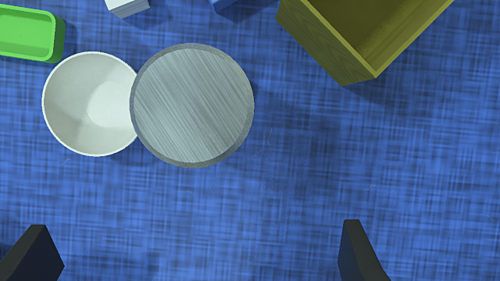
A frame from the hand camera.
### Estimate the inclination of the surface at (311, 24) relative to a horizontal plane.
90 deg.

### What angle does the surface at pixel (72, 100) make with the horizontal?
40 deg.

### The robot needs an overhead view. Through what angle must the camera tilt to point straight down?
5 deg.

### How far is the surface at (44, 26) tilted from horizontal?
0 deg.

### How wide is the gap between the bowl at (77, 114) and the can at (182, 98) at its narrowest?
1.0 centimetres.

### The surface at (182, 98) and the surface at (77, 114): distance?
15.1 centimetres.

